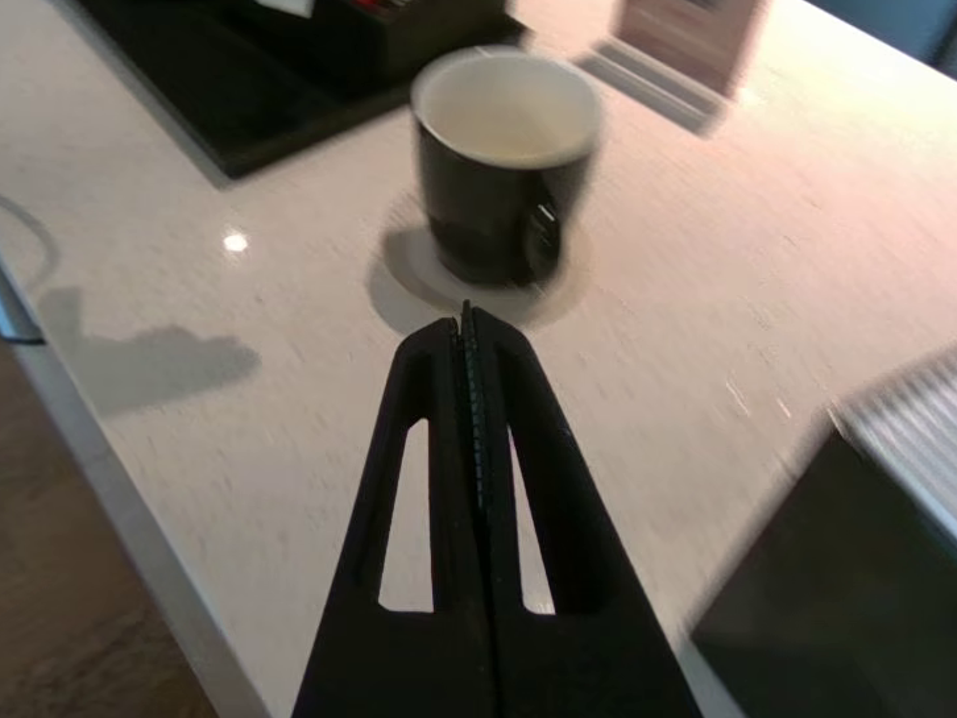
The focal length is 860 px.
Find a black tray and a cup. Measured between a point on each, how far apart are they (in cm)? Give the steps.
Black tray: at (257, 111), depth: about 56.0 cm
Cup: at (502, 100), depth: about 43.6 cm
Offset in the image plane: about 14.8 cm
Depth offset = 56.0 - 43.6 = 12.4 cm
Straight-line distance = sqrt(offset in the image plane^2 + depth offset^2) = sqrt(14.8^2 + 12.4^2) = 19.3 cm
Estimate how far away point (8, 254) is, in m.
0.495
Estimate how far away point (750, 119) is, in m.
0.551
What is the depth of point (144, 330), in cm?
45.5
